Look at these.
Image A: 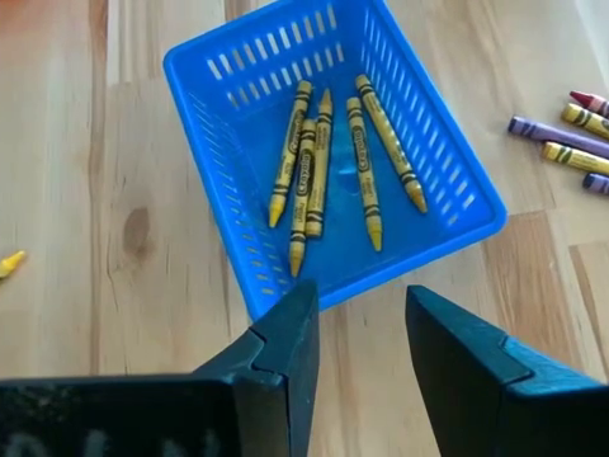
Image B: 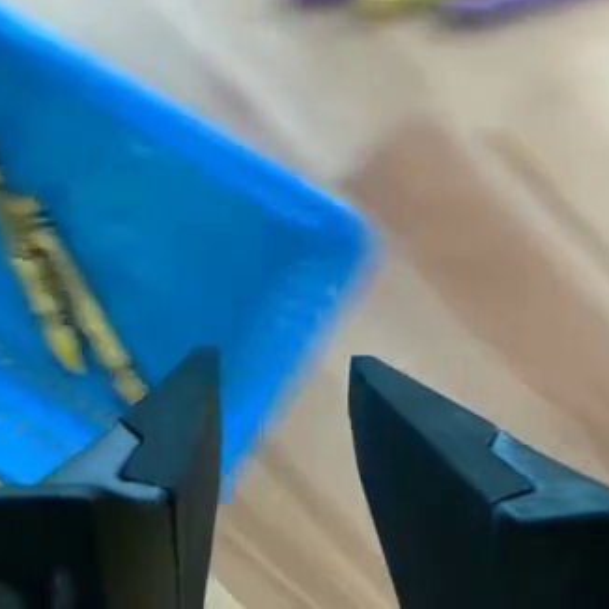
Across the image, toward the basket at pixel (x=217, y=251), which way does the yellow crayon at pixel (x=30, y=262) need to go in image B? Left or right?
right
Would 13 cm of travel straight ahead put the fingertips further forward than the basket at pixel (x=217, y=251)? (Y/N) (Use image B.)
Y
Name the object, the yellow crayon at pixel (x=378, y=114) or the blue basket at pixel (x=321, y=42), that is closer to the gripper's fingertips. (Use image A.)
the yellow crayon
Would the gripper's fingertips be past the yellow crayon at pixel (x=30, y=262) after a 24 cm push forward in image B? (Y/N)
Y
